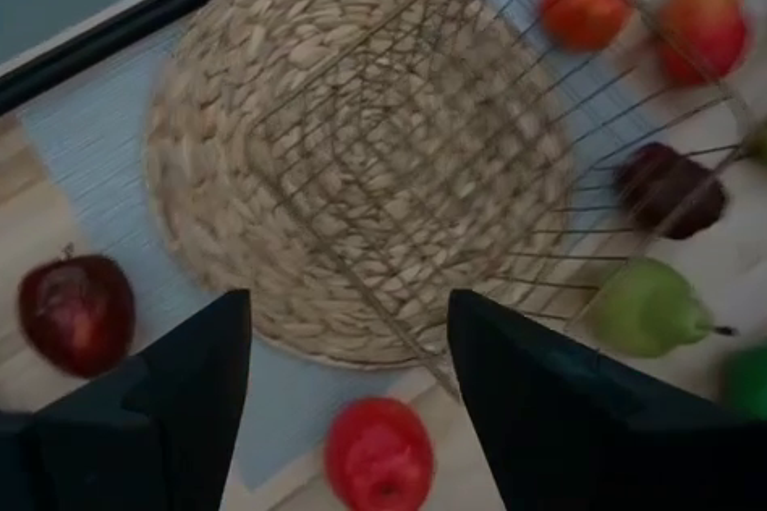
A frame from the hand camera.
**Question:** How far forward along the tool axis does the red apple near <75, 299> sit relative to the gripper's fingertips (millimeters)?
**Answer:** Approximately 210 mm.

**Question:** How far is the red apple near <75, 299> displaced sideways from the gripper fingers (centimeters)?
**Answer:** That's 16.4 cm left.

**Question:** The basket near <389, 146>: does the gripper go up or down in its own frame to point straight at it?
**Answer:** To aim directly at the basket near <389, 146>, the end effector must shift, in its own frame, down.

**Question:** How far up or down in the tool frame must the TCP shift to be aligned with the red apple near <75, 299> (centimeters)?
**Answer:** In the gripper frame, the vertical correction needed to align with the red apple near <75, 299> is 10.9 cm down.

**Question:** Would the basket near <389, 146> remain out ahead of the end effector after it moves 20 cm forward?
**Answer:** yes

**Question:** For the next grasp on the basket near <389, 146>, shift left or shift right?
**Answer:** Right, judging by the image.

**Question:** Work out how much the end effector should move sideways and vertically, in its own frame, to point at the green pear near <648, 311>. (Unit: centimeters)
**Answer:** The in-plane displacement from the gripper axis to the green pear near <648, 311> amounts to 24.8 cm right and 14.2 cm down.

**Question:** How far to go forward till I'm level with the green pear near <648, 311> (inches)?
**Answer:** 10.0 in or so.

